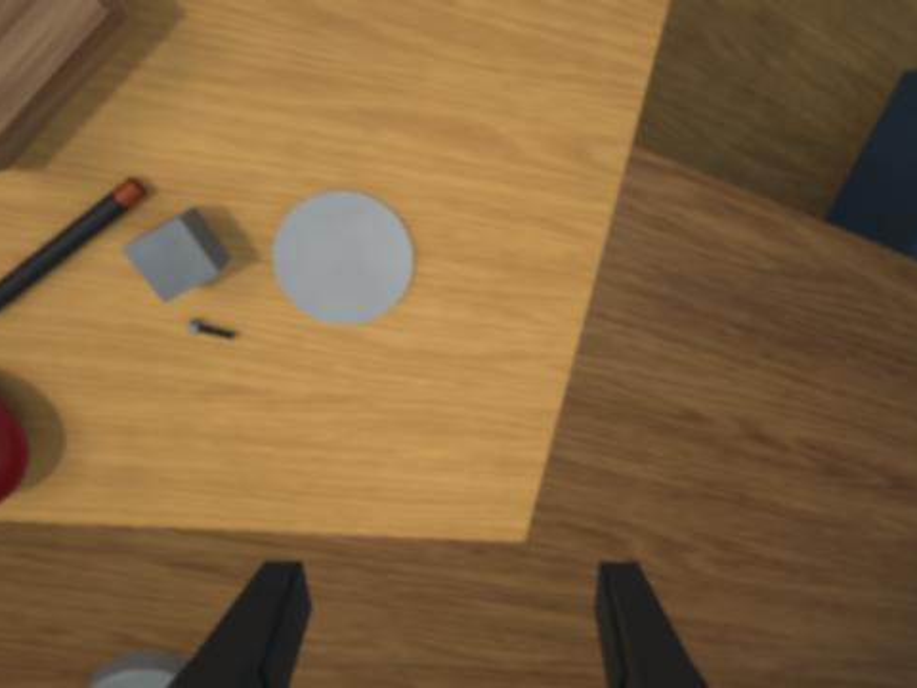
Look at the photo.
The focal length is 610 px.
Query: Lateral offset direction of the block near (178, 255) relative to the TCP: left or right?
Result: left
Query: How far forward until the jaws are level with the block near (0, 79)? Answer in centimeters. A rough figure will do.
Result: about 21 cm
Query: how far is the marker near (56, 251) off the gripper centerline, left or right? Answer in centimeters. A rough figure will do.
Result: 24 cm to the left
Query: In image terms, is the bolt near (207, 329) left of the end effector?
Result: yes
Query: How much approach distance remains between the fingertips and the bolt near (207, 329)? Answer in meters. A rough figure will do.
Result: about 0.25 m
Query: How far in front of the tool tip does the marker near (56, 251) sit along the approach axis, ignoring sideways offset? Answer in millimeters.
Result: about 236 mm
